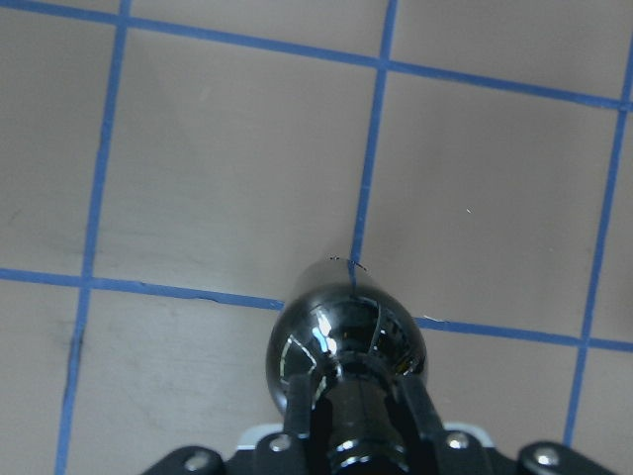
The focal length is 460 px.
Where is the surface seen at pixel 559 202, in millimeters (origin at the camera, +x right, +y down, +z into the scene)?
(234, -34, 450)

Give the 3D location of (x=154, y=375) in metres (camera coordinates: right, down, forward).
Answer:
(-0.154, 0.129, 0.425)

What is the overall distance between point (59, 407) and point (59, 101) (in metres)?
0.279

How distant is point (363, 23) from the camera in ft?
1.408

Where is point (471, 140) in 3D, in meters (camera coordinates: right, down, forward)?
(0.145, -0.093, 0.441)

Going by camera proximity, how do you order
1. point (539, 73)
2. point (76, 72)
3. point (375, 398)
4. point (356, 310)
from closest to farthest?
point (375, 398), point (356, 310), point (76, 72), point (539, 73)

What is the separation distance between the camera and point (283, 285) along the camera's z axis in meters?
0.431

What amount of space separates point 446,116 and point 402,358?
1.026 feet

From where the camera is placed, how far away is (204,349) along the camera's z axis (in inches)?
16.83

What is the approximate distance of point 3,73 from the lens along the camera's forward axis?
40.6 centimetres

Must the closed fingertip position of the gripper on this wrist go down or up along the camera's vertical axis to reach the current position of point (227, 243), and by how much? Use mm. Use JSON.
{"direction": "up", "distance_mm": 52}

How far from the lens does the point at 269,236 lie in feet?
1.407

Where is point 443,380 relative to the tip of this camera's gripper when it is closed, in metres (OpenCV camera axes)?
(0.108, 0.082, 0.285)

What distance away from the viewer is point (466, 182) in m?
0.442

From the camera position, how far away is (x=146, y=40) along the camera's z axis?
0.415 m

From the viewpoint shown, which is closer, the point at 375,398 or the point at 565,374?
the point at 375,398

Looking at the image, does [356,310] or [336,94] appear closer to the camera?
[356,310]

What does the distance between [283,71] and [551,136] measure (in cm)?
26.7

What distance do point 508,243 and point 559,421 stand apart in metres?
0.186

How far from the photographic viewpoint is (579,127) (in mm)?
449

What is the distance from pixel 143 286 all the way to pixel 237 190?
0.405ft

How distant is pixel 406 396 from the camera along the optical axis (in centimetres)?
14.3

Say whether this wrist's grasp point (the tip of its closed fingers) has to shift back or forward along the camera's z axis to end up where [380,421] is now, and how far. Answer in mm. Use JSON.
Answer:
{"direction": "back", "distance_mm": 33}

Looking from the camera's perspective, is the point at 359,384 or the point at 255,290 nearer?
the point at 359,384

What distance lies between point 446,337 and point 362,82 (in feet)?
0.845

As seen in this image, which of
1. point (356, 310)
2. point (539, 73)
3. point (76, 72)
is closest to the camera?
point (356, 310)

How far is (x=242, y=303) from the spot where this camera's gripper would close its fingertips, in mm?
282
